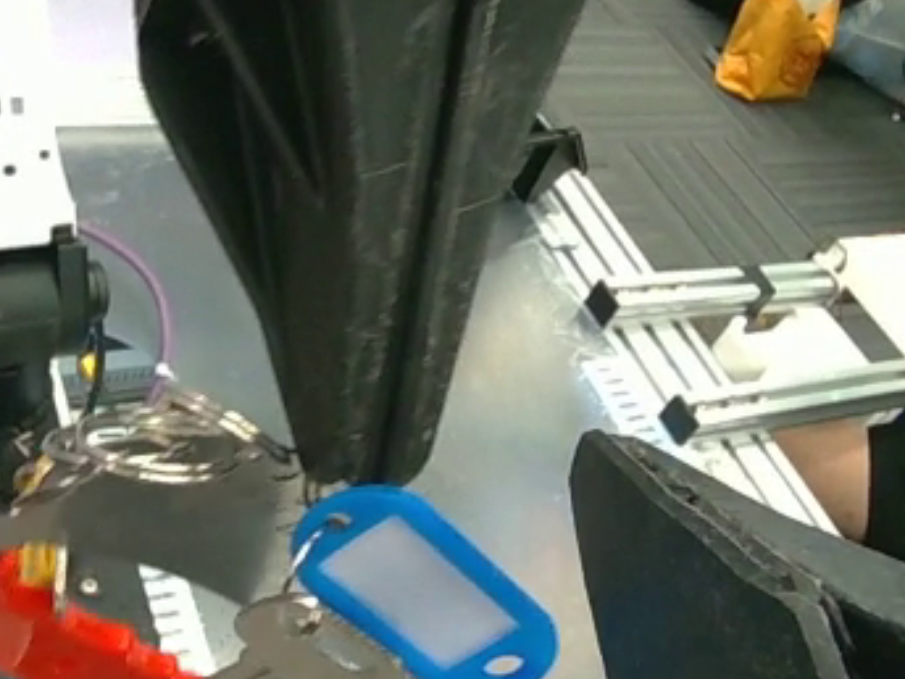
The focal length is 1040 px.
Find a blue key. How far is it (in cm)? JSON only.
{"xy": [419, 590], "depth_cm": 14.5}
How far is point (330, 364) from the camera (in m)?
0.14
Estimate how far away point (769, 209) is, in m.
2.58
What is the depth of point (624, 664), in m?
0.13
